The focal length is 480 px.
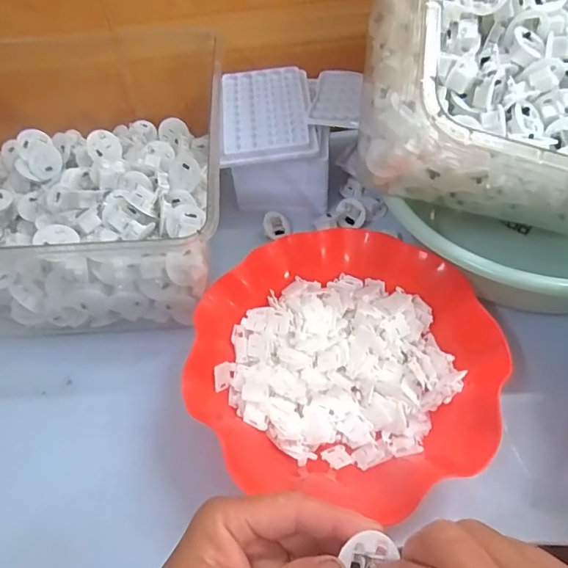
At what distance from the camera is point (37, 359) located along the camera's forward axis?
1.392 ft

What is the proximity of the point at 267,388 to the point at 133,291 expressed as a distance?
132 millimetres

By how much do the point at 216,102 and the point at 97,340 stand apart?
235 millimetres

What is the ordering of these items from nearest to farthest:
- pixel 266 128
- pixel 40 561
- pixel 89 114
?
pixel 40 561 < pixel 266 128 < pixel 89 114

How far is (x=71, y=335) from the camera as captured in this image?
43.4 cm

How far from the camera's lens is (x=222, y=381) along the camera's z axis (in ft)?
1.202

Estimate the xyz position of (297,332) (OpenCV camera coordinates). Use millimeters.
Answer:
(11, 40, 396)

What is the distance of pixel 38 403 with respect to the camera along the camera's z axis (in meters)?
0.402

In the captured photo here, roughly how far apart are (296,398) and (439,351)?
0.393 ft

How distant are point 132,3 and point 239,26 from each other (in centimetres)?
11.1

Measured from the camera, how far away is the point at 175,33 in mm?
521

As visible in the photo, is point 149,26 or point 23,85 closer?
point 149,26

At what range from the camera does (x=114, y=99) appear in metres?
0.573

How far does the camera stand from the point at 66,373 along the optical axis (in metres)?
0.418

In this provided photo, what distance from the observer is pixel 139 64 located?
54.7 cm

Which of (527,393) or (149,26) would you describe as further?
(149,26)

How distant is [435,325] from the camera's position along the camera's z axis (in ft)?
1.288

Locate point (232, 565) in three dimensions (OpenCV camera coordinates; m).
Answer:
(-0.023, 0.127, 0.217)

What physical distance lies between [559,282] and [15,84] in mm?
627

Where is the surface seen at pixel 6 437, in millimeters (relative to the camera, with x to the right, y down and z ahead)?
(-225, 124, 391)

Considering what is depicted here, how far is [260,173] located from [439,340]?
0.783ft

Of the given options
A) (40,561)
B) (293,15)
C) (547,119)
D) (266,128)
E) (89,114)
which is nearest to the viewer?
(40,561)

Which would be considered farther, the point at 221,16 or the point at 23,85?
the point at 23,85
